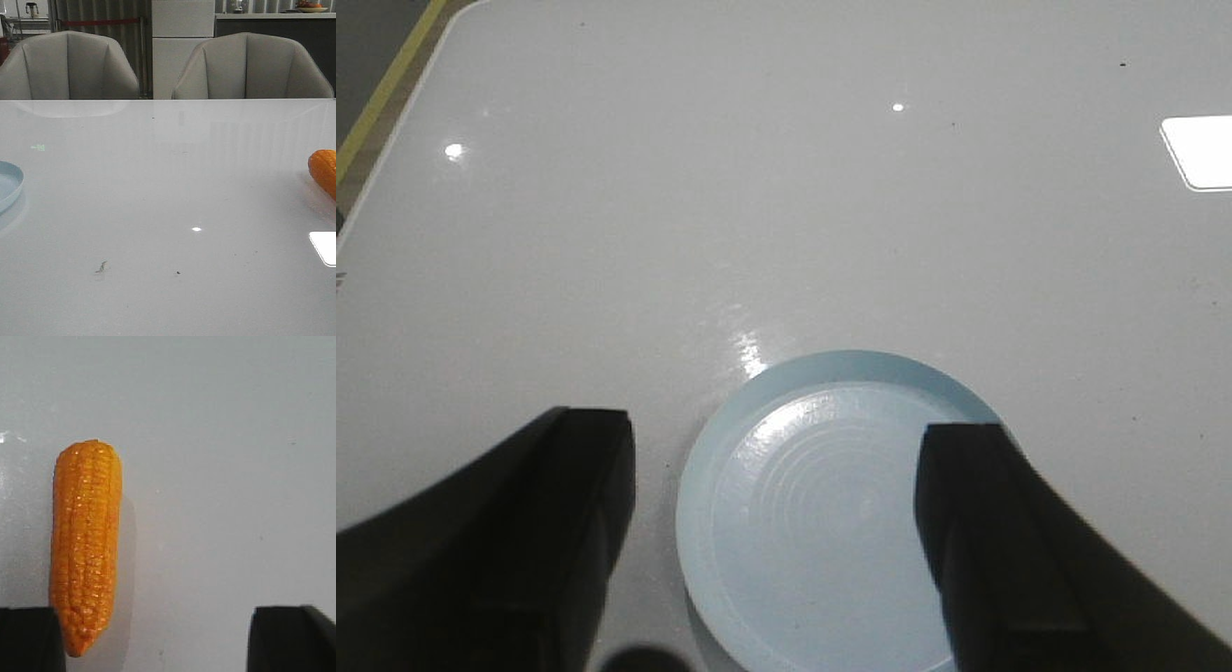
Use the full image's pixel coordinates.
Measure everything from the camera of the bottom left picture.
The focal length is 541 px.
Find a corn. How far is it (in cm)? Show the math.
Position in the image: (86, 543)
Opposite edges: (81, 656), (89, 441)
Size in the image = √((89 − 81)² + (656 − 441)²) = 215 px
Physical size ≈ 13.4 cm
Distance = focal length × physical size ÷ size in the image = 541 × 13.4 ÷ 215 = 33.7 cm
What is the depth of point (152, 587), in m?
0.35
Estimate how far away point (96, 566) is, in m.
0.32
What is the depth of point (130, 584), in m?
0.35
